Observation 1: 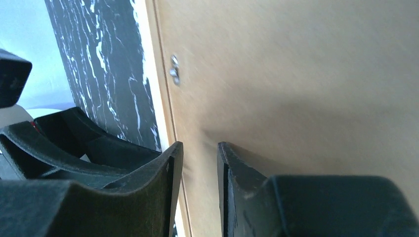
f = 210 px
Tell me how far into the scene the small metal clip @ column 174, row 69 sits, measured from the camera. around 0.168 m
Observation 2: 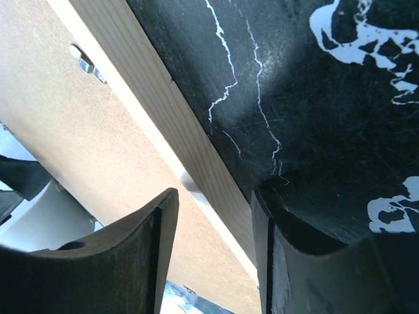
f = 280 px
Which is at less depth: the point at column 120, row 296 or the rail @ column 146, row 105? the point at column 120, row 296
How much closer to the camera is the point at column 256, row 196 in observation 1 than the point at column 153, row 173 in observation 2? 0.163 m
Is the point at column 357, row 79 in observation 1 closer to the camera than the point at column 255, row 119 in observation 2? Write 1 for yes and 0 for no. 1
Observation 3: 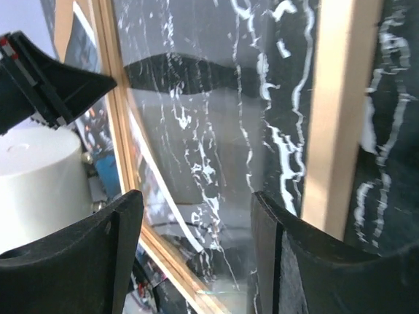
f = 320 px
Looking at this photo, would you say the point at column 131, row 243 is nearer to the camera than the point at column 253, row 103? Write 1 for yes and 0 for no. 1
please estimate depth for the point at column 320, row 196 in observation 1 around 0.032 m
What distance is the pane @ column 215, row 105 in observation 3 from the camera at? around 0.250 m
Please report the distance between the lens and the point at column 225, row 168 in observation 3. around 0.262 m
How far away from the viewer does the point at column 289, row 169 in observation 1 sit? around 0.119 m
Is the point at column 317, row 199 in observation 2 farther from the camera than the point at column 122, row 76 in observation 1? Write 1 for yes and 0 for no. 0
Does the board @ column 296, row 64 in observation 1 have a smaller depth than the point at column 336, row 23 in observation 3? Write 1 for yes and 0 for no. 1
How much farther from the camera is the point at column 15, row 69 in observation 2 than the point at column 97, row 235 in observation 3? 0.145 m
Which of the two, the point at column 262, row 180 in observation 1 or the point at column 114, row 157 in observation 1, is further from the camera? the point at column 114, row 157 in observation 1
